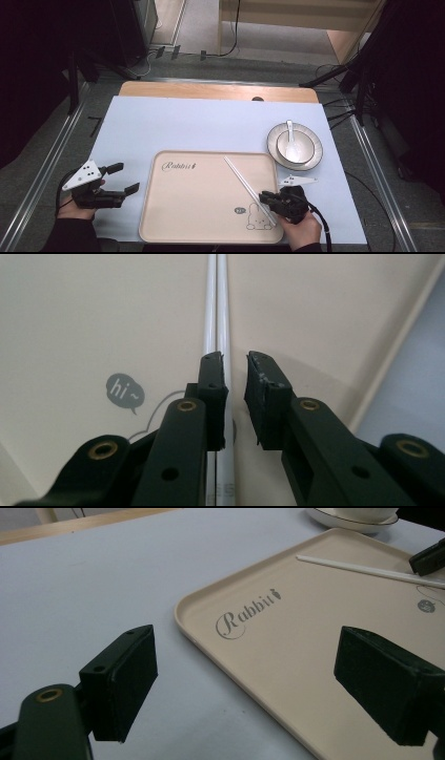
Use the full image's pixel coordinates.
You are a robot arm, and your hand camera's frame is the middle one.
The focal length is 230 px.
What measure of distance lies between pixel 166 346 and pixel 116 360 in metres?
0.036

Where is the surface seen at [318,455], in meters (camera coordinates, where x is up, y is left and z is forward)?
(-0.018, -0.022, 0.053)

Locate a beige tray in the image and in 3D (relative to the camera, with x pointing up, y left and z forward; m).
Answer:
[94,317], at (0.046, 0.093, 0.167)

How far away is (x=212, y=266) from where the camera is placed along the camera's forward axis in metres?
0.148

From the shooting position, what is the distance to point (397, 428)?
0.091 m

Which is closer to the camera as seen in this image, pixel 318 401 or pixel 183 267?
pixel 318 401

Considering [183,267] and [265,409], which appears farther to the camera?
[183,267]

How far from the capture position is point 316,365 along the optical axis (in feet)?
0.345

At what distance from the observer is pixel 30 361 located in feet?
0.561

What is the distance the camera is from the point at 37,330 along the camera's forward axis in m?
0.183

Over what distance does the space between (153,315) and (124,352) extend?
0.030 metres

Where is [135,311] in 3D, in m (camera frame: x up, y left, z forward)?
(0.047, 0.060, 0.156)

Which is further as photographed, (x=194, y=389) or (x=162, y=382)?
(x=162, y=382)

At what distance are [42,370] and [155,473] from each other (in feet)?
0.539

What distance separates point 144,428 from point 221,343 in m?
0.062

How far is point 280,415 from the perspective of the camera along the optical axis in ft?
0.253

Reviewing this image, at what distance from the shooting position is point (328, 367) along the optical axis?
104 mm

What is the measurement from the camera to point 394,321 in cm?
10.0
